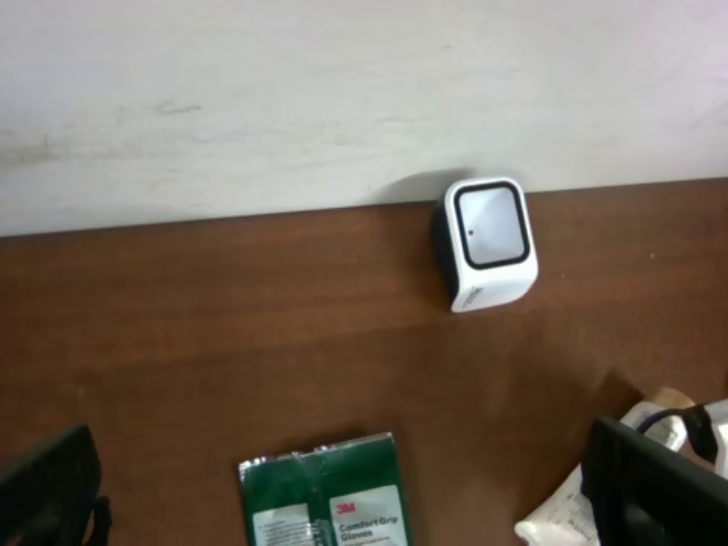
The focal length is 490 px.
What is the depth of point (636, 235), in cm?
61.3
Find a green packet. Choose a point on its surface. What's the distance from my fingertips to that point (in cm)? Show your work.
Where the fingertips would meet: pixel (341, 449), depth ≈ 9.5 cm
Green packet: pixel (323, 495), depth ≈ 43.8 cm
Forward = object depth - fingertip depth = 43.8 - 9.5 = 34.3 cm
Right of the fingertips ≈ -1.9 cm
Down from the fingertips ≈ 16.2 cm
Distance = sqrt(forward^2 + right^2 + down^2) = sqrt(34.3^2 + (-1.9)^2 + 16.2^2) = 38.0 cm
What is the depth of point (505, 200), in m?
0.505
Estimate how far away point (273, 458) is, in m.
0.454
